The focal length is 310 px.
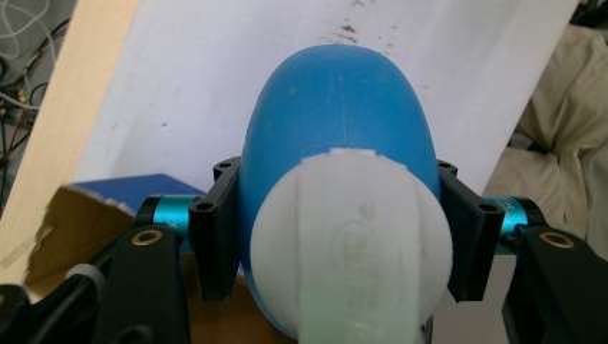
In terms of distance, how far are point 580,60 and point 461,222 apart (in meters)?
0.587

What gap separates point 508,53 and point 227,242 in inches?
17.13

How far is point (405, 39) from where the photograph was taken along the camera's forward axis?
386mm

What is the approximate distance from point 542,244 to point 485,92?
0.378 meters

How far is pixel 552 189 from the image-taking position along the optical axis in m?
0.497

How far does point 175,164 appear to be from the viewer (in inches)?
16.29

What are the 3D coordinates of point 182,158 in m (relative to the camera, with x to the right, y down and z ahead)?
(-0.161, -0.018, 0.413)

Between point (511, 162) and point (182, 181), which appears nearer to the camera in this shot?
point (182, 181)

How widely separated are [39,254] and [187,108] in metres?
0.223

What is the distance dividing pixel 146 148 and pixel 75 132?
118mm

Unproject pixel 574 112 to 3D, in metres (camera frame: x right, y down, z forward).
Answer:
(0.435, -0.096, 0.497)

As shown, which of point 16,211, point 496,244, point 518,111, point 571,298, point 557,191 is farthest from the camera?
point 557,191

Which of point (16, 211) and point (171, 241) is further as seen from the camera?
point (16, 211)

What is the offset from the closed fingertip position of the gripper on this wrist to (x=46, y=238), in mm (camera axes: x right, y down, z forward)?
(-231, 50, 152)

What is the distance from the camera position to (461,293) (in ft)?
0.278

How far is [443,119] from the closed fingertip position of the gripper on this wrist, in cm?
33.0

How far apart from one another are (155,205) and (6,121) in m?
1.535

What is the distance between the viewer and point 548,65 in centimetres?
49.3

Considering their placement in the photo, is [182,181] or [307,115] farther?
[182,181]

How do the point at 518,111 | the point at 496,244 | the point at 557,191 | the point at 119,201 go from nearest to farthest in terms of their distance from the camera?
1. the point at 496,244
2. the point at 119,201
3. the point at 518,111
4. the point at 557,191

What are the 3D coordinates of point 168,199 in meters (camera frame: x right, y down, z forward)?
(-0.038, 0.008, 0.087)

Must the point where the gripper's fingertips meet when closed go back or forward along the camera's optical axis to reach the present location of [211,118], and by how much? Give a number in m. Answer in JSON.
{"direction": "forward", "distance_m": 0.293}

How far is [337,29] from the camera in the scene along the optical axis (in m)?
0.389

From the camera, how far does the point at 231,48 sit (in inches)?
15.66

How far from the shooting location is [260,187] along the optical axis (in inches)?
3.29

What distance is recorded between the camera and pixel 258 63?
0.397 metres

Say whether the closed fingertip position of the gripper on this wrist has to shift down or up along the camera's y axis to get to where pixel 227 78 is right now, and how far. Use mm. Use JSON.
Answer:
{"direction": "up", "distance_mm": 129}
